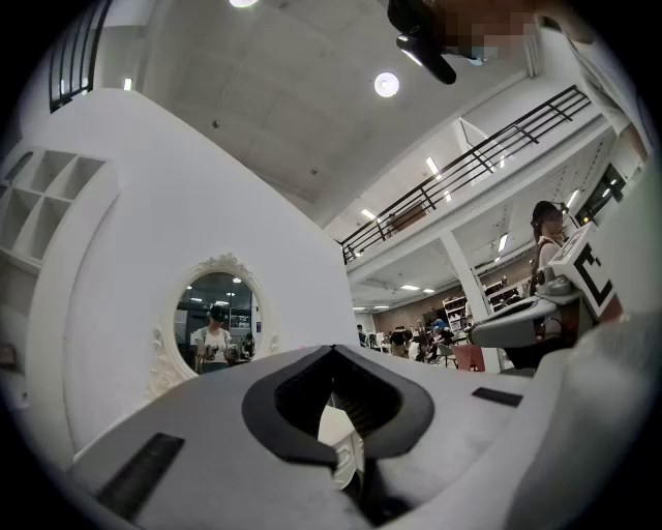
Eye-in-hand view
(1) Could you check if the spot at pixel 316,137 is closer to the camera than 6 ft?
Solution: nope
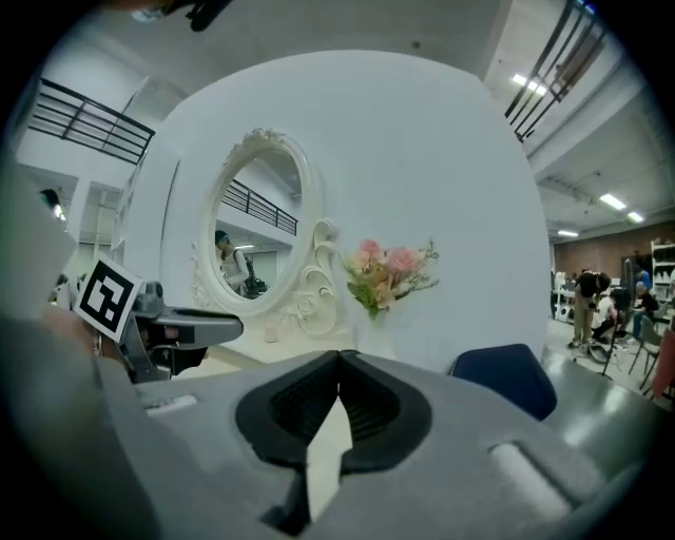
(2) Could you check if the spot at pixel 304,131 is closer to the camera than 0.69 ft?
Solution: nope
